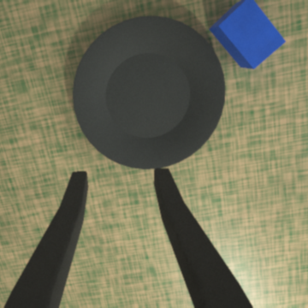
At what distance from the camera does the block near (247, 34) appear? 37 centimetres.
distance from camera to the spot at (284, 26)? 41 centimetres.
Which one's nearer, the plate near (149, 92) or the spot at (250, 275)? The plate near (149, 92).
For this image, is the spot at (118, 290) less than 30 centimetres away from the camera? No.
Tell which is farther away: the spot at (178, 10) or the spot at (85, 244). The spot at (85, 244).
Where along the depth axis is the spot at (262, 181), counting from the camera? 48 centimetres.
